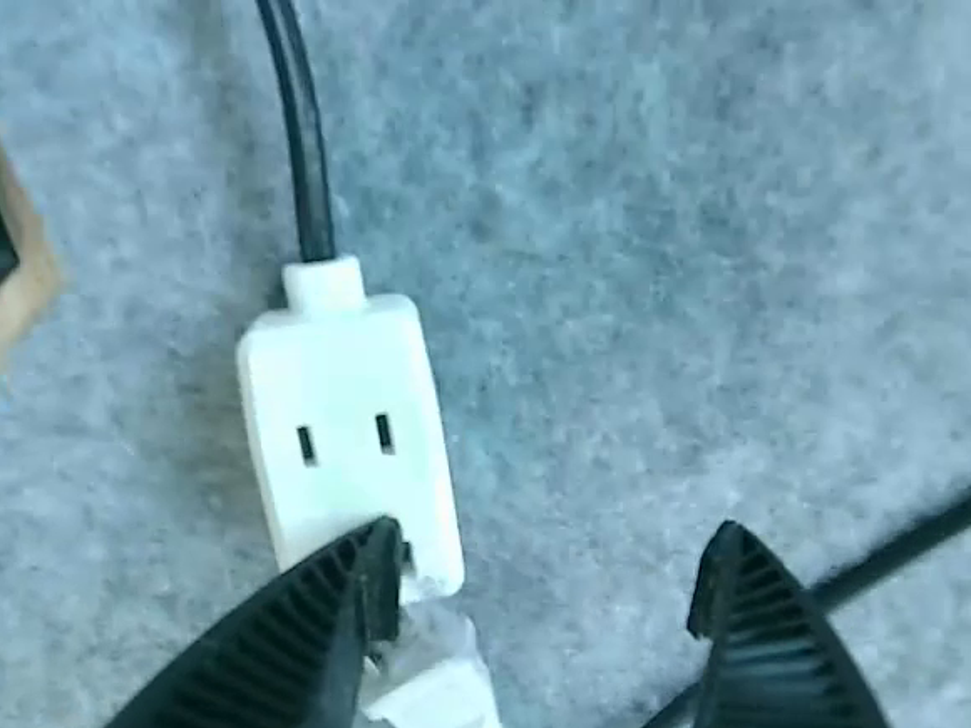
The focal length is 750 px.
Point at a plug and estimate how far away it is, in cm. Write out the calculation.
Pixel: (344, 425)
Endpoints: (252, 450), (438, 418)
Apparent size = √((438 − 252)² + (450 − 418)²) = 189 px
True size ≈ 3.1 cm
Distance from the camera = focal length × true size ÷ apparent size = 750 × 3.1 ÷ 189 = 12.3 cm
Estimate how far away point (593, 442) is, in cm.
13.0
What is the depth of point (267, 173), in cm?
11.2
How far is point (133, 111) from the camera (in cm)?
10.9
